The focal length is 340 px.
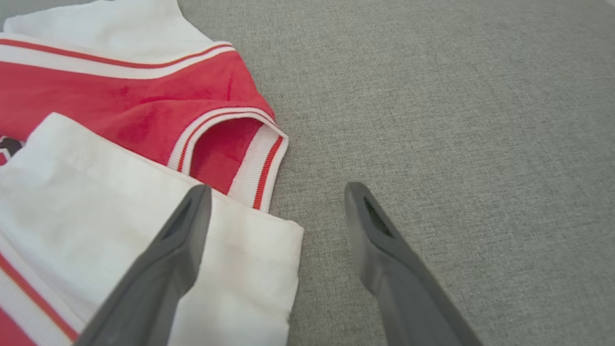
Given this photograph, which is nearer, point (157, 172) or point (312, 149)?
point (157, 172)

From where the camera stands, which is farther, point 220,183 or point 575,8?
point 575,8

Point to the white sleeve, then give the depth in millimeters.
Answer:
(78, 206), 129 millimeters

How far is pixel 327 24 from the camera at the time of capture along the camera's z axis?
0.771ft

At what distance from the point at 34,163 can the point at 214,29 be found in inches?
6.00

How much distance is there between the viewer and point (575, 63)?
0.697ft

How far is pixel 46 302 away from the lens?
0.12m

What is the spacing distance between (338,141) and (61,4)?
0.30m

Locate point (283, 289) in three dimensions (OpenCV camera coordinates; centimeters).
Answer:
(-1.0, 4.7, 13.7)

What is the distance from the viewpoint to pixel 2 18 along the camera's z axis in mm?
277

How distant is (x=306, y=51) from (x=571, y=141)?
15.7 cm

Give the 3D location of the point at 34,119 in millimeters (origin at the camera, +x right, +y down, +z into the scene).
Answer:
(-136, -27, 155)

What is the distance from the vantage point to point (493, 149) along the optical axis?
174 mm

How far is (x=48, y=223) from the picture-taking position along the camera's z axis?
12.1 cm

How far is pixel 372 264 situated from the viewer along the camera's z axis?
0.08 m

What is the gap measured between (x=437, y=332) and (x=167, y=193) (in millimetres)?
116

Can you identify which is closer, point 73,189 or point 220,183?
point 73,189

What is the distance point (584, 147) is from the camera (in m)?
0.17
